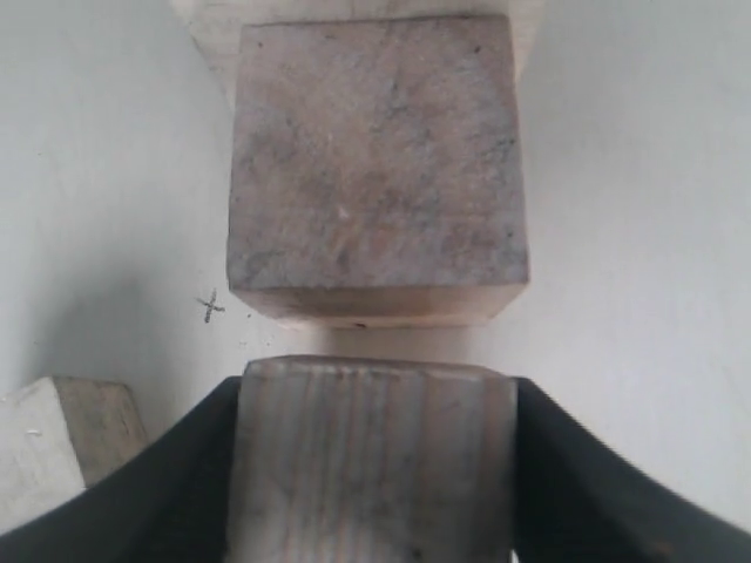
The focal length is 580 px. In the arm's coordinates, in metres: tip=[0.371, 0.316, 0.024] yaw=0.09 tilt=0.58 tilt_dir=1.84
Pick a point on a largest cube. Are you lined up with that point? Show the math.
Largest cube: pixel (377, 205)
Going straight down, the gripper lands at: (371, 412)
Error right in the image ≈ 0.002 m
Error up in the image ≈ 0.041 m
Image right, in the arm's axes = (cos(yaw), sin(yaw)) = (cos(0.09), sin(0.09)) = (0.996, 0.090)
Image up, in the arm's axes = (-sin(yaw), cos(yaw)) = (-0.090, 0.996)
Move = error right × image right + error up × image up = 0.002 × (0.996, 0.090) + 0.041 × (-0.090, 0.996) = (-0.002, 0.041) m
Goal = tip + move = (0.371, 0.316) + (-0.002, 0.041) = (0.369, 0.357) m
Length of the move = √((-0.002)² + 0.041²) = 0.041 m
Lined up (within 0.02 m)? 0.041 ≥ 0.02, so no
